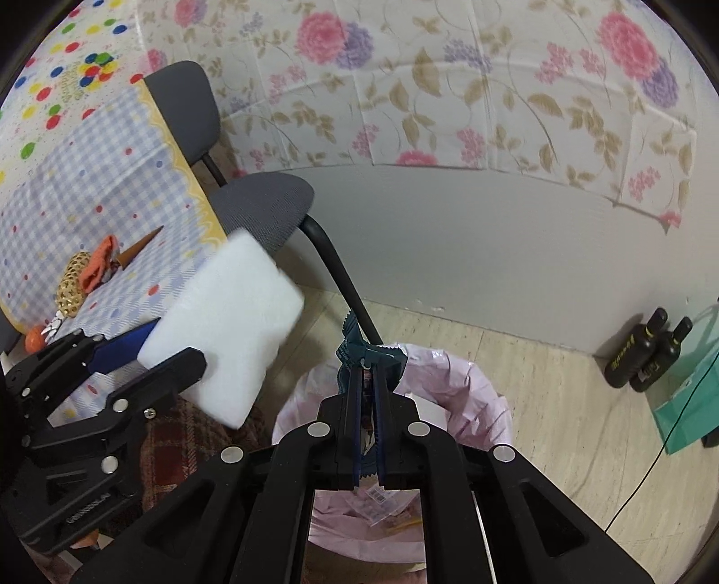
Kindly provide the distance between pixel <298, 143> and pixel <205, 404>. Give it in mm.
~556 millimeters
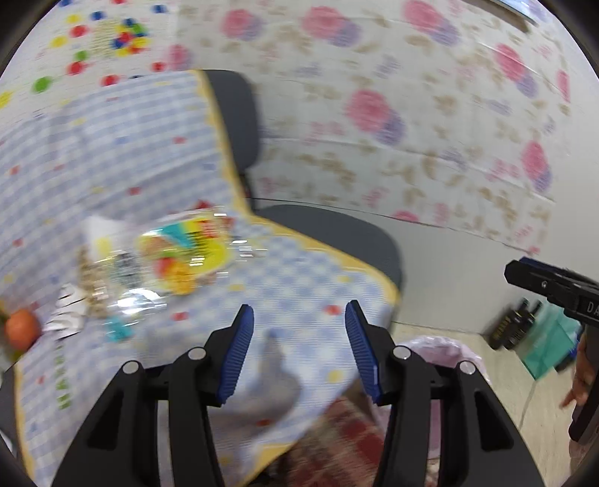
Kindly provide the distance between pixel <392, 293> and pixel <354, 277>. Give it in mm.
~57 millimeters
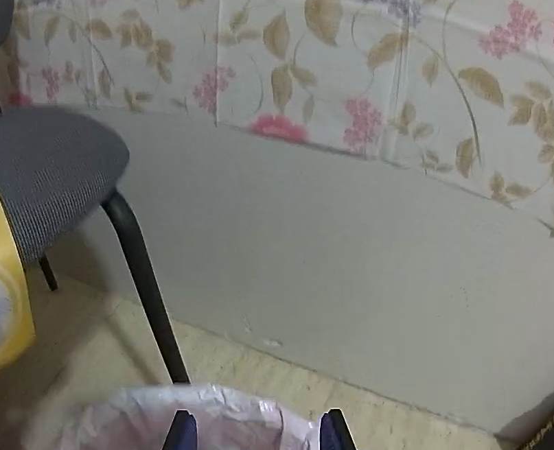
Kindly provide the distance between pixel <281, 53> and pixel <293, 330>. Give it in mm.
~440 millimeters
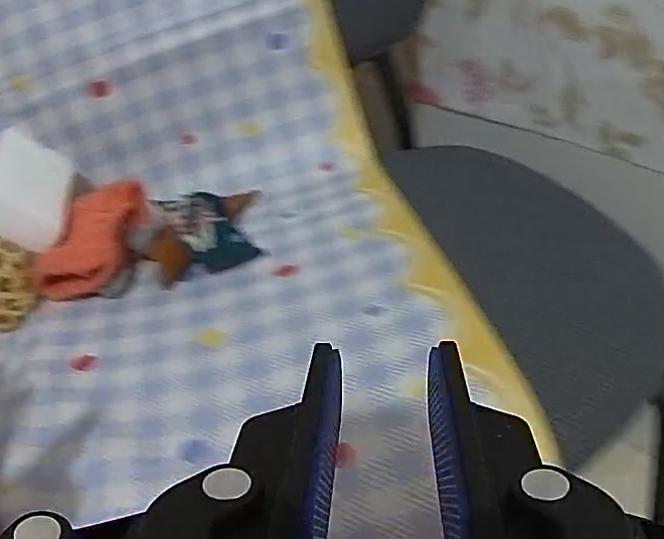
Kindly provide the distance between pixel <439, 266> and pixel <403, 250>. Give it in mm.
~34 millimeters
